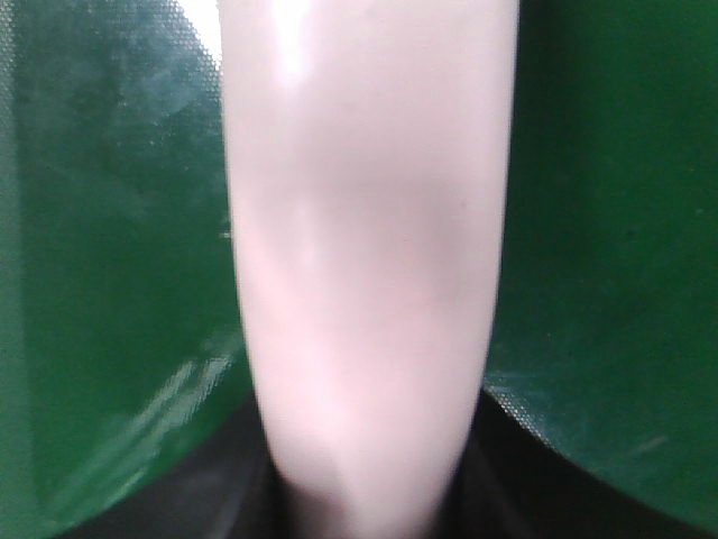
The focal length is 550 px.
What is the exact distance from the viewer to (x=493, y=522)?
0.201ft

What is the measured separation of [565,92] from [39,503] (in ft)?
0.637

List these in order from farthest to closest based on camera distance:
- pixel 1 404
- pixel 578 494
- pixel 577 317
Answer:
1. pixel 1 404
2. pixel 577 317
3. pixel 578 494

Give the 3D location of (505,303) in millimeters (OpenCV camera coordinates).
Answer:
(38, 14, 146)

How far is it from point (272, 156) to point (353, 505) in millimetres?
52

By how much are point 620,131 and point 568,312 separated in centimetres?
4.7

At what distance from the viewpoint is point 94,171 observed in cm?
14.5

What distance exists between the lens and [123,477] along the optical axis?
0.172 m

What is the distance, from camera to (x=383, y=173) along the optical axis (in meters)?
0.071

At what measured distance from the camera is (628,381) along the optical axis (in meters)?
0.149

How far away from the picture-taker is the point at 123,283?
0.503ft

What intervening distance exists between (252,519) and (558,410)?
0.365 feet

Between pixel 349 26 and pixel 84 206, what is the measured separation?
0.110 m

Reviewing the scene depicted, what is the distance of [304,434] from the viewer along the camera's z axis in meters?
0.083

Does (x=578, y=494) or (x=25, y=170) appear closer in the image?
(x=578, y=494)

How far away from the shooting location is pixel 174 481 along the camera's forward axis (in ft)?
0.231

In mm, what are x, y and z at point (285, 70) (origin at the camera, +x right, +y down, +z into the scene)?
(-9, -22, 68)

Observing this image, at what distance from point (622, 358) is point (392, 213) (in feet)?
0.345

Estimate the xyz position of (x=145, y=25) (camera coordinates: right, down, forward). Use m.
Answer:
(-0.051, -0.054, 0.133)

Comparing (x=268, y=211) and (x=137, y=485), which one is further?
(x=137, y=485)

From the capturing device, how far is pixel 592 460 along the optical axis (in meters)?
0.157

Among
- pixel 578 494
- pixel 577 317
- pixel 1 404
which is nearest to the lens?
pixel 578 494
